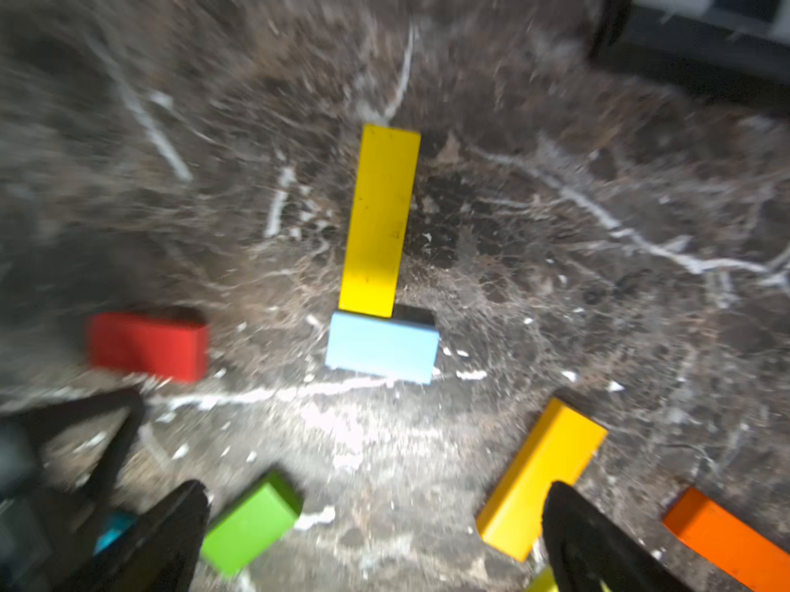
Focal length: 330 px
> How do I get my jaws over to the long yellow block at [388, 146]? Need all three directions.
Right 0.7 centimetres, up 7.8 centimetres, forward 12.3 centimetres.
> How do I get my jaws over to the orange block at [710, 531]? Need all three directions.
Right 20.3 centimetres, down 11.6 centimetres, forward 6.0 centimetres.
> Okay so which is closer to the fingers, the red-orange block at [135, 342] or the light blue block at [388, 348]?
The light blue block.
